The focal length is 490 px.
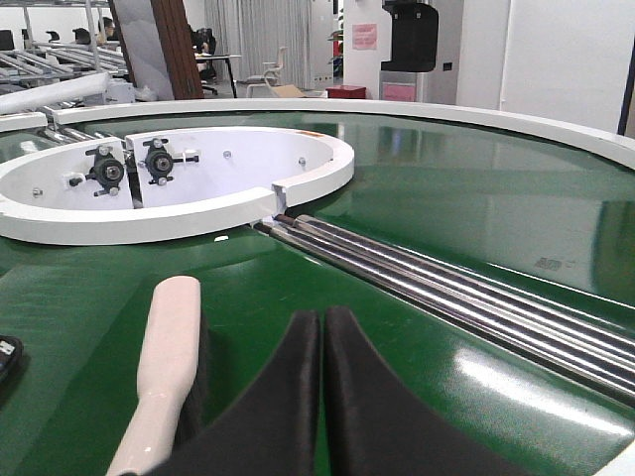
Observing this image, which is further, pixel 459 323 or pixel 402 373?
pixel 459 323

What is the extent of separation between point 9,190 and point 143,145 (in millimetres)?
333

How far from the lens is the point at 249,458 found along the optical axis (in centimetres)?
6.0

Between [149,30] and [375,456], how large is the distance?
2198mm

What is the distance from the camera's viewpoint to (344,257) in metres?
0.576

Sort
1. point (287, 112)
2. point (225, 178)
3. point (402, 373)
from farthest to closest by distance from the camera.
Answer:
1. point (287, 112)
2. point (225, 178)
3. point (402, 373)

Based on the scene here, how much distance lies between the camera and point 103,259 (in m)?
0.580

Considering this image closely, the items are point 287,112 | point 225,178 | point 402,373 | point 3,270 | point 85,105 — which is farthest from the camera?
point 85,105

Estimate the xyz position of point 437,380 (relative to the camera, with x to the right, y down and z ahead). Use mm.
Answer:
(89, 119, 368)

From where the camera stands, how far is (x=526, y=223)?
0.662m

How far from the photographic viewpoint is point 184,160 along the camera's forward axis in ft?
3.681

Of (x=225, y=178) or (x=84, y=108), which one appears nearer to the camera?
(x=225, y=178)

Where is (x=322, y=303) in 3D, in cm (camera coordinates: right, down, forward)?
(0.5, 8.0, 47.6)

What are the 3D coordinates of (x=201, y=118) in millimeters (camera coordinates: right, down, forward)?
(-368, -327, 1556)

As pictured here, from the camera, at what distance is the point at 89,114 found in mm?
1485

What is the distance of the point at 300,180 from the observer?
73.2cm

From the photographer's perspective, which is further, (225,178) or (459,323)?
(225,178)

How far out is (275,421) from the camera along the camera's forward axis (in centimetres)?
7.1

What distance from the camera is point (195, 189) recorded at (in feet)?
3.785

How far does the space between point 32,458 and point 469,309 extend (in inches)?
14.34

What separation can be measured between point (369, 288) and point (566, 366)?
7.40 inches

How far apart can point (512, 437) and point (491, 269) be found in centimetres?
25.2

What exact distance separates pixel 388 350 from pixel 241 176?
2.671 ft
